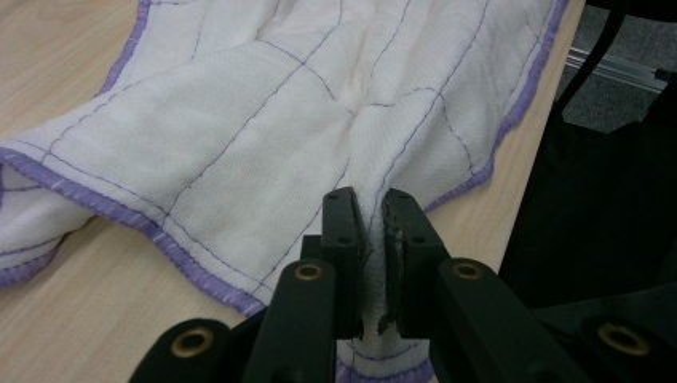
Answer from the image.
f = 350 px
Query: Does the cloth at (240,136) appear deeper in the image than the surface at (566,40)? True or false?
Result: false
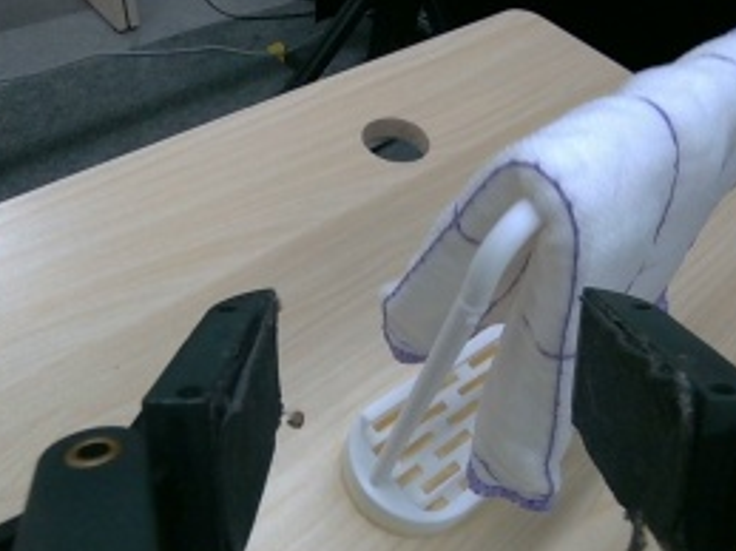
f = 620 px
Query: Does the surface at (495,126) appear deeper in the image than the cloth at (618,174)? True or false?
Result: true
